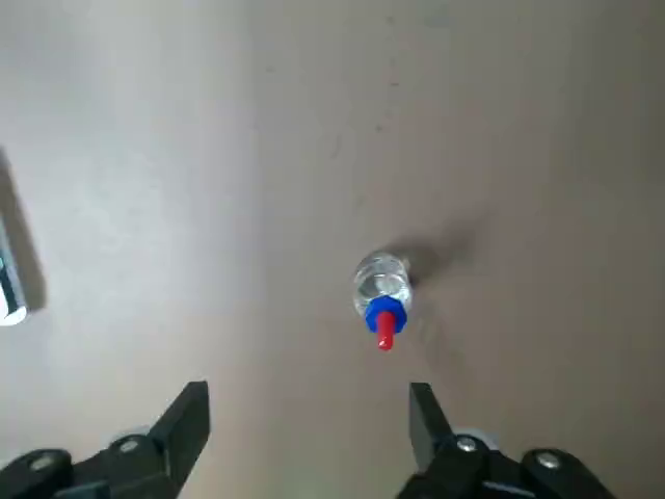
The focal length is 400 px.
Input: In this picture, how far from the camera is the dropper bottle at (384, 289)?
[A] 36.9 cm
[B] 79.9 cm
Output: A
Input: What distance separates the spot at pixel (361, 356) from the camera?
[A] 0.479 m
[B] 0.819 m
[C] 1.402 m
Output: A
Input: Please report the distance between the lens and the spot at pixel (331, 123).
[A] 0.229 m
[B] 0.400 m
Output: B
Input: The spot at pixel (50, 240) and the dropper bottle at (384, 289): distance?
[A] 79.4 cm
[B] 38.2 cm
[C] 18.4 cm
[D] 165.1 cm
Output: B
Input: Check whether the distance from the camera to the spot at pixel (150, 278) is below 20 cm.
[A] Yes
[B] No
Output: B
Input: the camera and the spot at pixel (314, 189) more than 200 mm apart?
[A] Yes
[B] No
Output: A
